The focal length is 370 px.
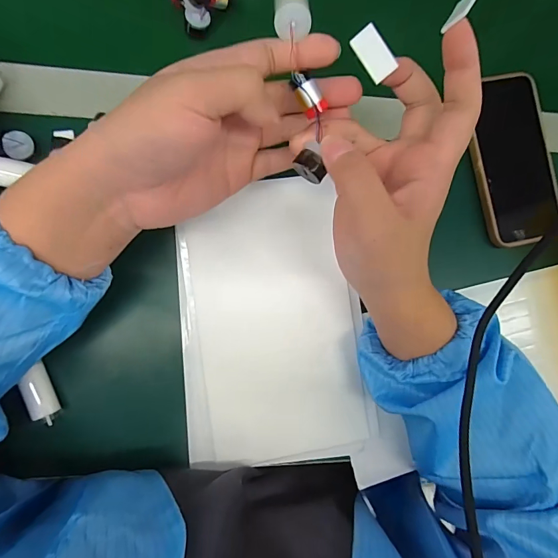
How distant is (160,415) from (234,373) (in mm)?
68

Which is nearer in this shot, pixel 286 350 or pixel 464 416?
pixel 464 416

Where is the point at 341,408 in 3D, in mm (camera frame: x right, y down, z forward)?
(55, 115, 332)

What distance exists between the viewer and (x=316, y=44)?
0.221 m

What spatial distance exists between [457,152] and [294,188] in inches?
5.20

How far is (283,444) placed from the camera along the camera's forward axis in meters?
0.322

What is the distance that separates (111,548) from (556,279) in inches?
17.28

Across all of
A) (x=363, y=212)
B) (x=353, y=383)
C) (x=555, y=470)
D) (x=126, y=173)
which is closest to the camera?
(x=126, y=173)

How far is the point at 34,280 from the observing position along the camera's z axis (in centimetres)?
19.8

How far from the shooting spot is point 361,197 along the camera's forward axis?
206 millimetres

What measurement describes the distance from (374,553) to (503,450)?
0.114 meters

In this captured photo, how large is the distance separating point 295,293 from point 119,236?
0.157 m

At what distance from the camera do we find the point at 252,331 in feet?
1.074

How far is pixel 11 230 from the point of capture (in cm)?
19.8

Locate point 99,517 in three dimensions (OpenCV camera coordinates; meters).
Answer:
(-0.101, 0.134, 0.211)

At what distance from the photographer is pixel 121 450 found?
0.983 ft

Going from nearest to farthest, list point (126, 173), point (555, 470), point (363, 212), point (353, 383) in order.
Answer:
1. point (126, 173)
2. point (363, 212)
3. point (555, 470)
4. point (353, 383)

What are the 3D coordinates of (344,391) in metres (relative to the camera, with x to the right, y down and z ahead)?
(0.058, 0.100, 0.332)

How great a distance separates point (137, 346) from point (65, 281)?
0.112 metres

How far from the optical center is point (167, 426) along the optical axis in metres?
0.307

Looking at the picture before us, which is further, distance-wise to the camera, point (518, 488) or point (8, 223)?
point (518, 488)

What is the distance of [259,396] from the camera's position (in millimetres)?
323

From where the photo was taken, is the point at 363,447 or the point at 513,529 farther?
the point at 363,447
